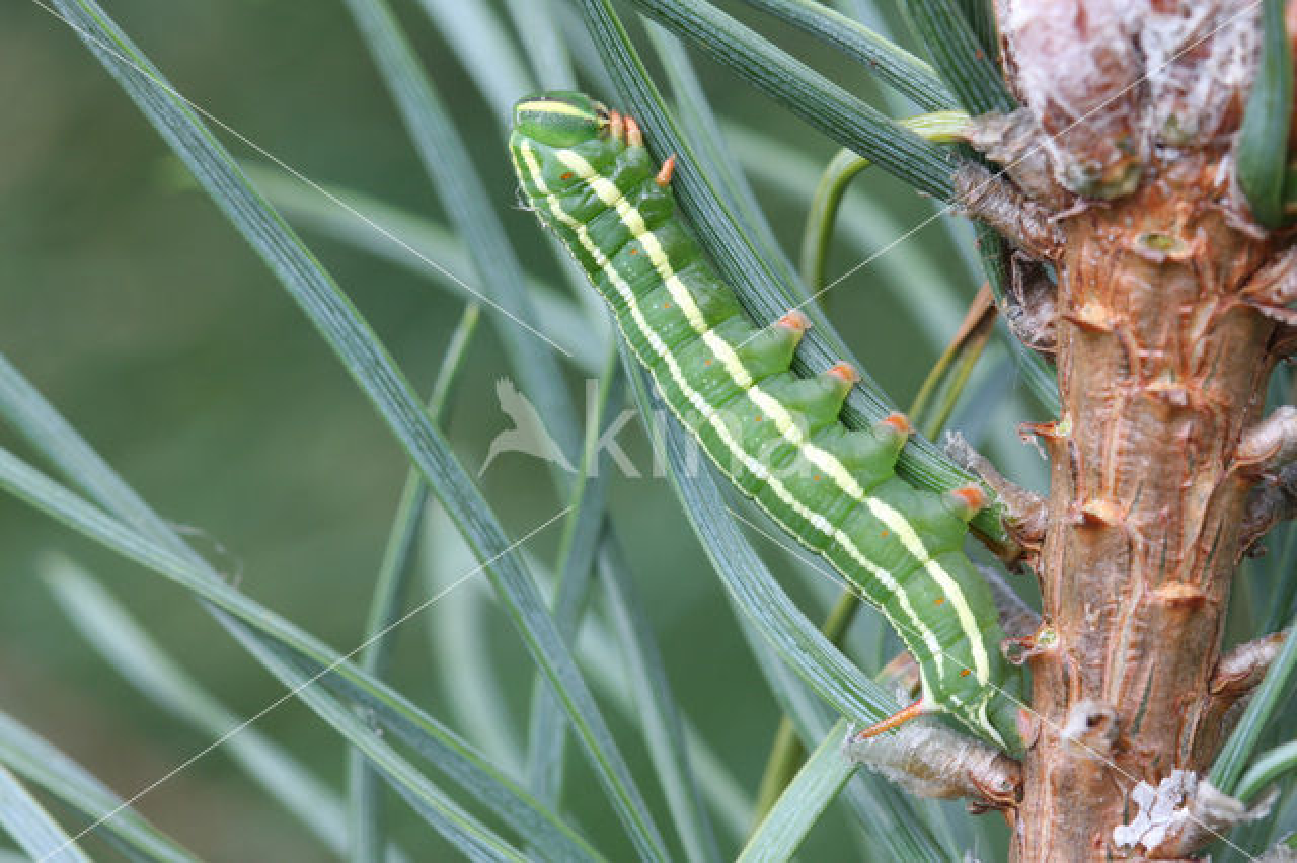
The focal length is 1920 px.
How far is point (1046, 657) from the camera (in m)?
0.062
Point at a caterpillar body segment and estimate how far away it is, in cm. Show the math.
Pixel: (771, 404)
Edge pixels: (521, 106), (1020, 744)
Span in pixels = √((1020 - 521)² + (744 - 106)²) = 810 px
True span ≈ 3.4 cm
Depth = focal length × true span / span in pixels = 1920 × 3.4 / 810 = 8.1 cm
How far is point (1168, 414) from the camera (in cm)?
5.9
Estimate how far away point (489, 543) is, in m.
0.068
